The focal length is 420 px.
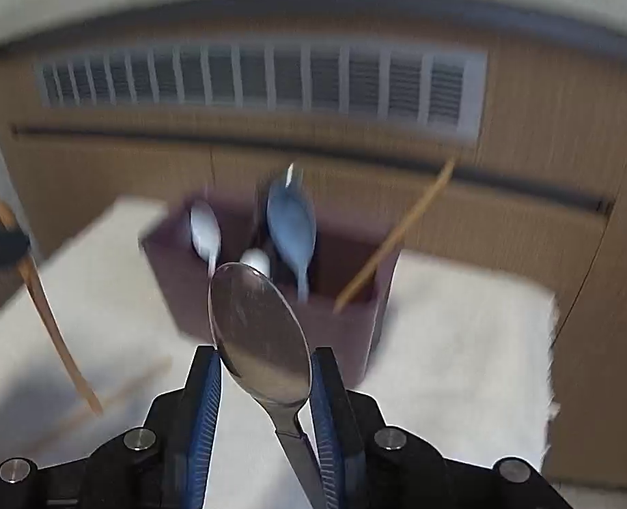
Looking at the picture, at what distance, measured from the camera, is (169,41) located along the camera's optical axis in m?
0.40

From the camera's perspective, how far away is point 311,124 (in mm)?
403

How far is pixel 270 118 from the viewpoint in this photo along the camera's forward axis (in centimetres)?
41.4

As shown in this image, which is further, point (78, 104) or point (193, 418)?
point (78, 104)

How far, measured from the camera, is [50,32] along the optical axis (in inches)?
16.90

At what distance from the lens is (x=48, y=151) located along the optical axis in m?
0.57

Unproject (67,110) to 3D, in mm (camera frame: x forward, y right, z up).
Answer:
(505, -349, 209)

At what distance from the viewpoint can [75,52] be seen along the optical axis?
0.44 metres

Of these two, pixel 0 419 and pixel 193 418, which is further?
pixel 0 419

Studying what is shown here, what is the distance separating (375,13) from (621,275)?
36.1 centimetres

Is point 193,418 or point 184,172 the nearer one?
point 193,418

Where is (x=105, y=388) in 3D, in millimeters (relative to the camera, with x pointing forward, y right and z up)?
(314, -175, -116)

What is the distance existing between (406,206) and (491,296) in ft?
0.41

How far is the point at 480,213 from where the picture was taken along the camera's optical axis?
0.39 meters

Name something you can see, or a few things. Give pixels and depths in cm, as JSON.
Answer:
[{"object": "worktop", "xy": [471, 331], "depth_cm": 35.6}, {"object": "holder", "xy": [356, 325], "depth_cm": 25.9}, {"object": "polished steel spoon", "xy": [261, 331], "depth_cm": 13.7}]

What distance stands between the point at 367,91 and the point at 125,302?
0.32m

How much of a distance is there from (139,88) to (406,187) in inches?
12.87

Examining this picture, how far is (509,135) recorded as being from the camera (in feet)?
1.11
